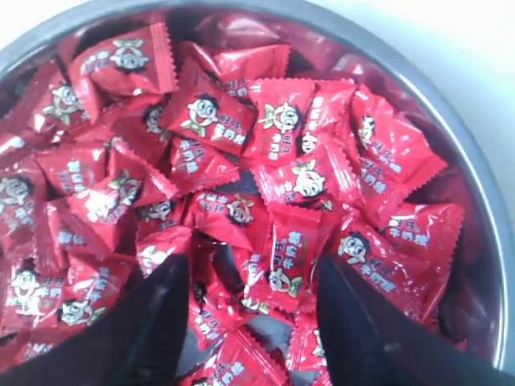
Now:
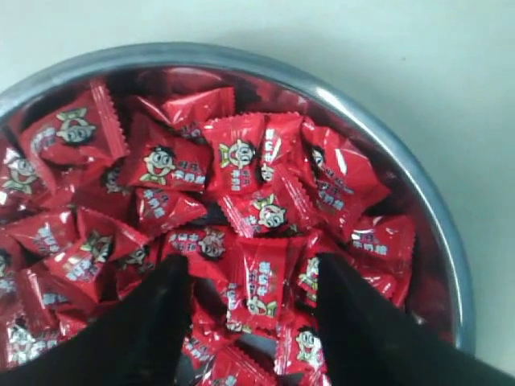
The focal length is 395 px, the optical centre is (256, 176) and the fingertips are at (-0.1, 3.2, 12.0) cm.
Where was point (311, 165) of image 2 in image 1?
[356, 140]
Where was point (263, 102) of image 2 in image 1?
[316, 70]
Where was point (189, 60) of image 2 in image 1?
[255, 4]
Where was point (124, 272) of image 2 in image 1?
[145, 224]
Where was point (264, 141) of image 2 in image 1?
[310, 110]
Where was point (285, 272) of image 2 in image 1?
[315, 248]
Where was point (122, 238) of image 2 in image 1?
[151, 185]
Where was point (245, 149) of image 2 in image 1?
[291, 113]
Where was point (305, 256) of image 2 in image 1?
[337, 236]
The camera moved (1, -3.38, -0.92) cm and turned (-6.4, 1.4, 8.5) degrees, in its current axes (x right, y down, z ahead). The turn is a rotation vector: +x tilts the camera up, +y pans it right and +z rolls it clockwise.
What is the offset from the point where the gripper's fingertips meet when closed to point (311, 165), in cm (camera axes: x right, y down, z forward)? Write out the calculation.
In image 1: (356, 140)
Lens distortion: small
With the camera's turn undone = (356, 140) rotated by (6.4, -1.4, -8.5) degrees = (338, 81)
Shift in y = 81 − 165 = -84 px
Pixels from centre = 81 − 176 = -95 px
Depth = (focal length × move down − pixels from centre × move ahead) ÷ shift = (395 × (-3.38) − (-95) × (-0.92)) ÷ (-84) = (-1335.1 − 87.4) ÷ (-84) = -1422.5 ÷ (-84) = 16.9 cm
Right of the camera = (x − centre x) × depth ÷ focal length = (311 − 256) × 16.9 ÷ 395 = 2.4 cm
Down from the camera = (y − centre y) × depth ÷ focal length = (165 − 176) × 16.9 ÷ 395 = -0.5 cm
From the fingertips = (right, down, depth) − fingertips = (2.4, -0.5, 16.9) − (-0.1, 3.2, 12.0) = (2.5, -3.7, 4.9) cm
If I closed now, would that point be between the fingertips? no
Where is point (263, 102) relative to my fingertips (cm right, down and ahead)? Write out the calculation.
In image 1: (316, 70)
Lens distortion: small
With the camera's turn undone = (316, 70) rotated by (6.4, -1.4, -8.5) degrees = (288, 14)
Shift in y = 14 − 102 = -88 px
Pixels from centre = 14 − 176 = -162 px
Depth = (focal length × move down − pixels from centre × move ahead) ÷ shift = (395 × (-3.38) − (-162) × (-0.92)) ÷ (-88) = (-1335.1 − 149.04) ÷ (-88) = -1484.14 ÷ (-88) = 16.9 cm
Right of the camera = (x − centre x) × depth ÷ focal length = (263 − 256) × 16.9 ÷ 395 = 0.3 cm
Down from the camera = (y − centre y) × depth ÷ focal length = (102 − 176) × 16.9 ÷ 395 = -3.2 cm
From the fingertips = (right, down, depth) − fingertips = (0.3, -3.2, 16.9) − (-0.1, 3.2, 12.0) = (0.4, -6.4, 4.9) cm
If I closed now, would that point be between the fingertips? no
